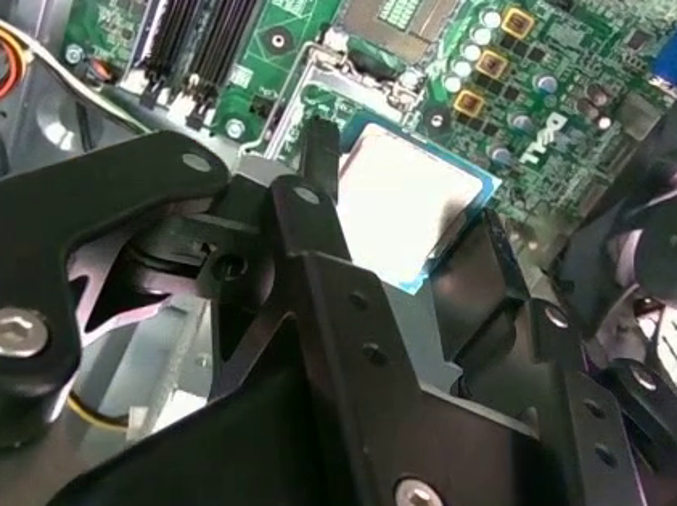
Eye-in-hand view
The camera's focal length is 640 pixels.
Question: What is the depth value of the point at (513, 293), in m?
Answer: Approximately 0.126 meters.

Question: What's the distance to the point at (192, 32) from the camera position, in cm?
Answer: Approximately 25.6 centimeters.

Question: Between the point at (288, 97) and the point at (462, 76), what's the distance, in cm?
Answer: Approximately 7.4 centimeters.

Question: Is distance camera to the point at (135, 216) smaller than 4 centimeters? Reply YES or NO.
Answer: NO.

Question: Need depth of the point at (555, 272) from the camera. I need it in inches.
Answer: Approximately 9.6 inches.

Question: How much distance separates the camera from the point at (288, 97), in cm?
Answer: Approximately 27.1 centimeters.

